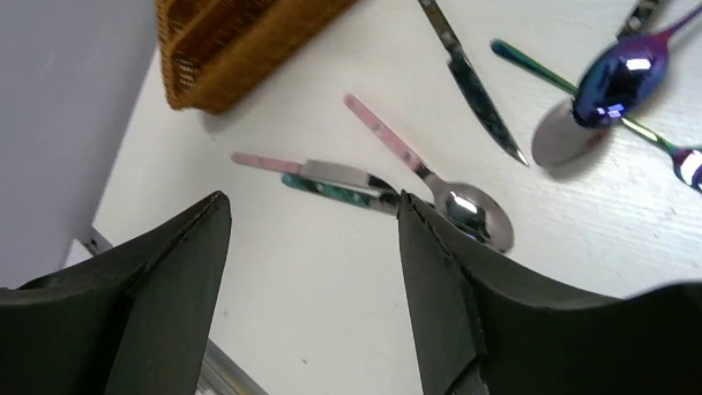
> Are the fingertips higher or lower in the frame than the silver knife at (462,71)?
Lower.
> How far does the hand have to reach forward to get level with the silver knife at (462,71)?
Around 20.9 centimetres.
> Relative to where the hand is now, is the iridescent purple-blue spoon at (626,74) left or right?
Right.
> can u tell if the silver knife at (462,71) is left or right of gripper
Right.
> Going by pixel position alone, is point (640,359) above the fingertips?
No.
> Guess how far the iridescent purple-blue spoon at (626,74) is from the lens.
Around 28.0 centimetres.
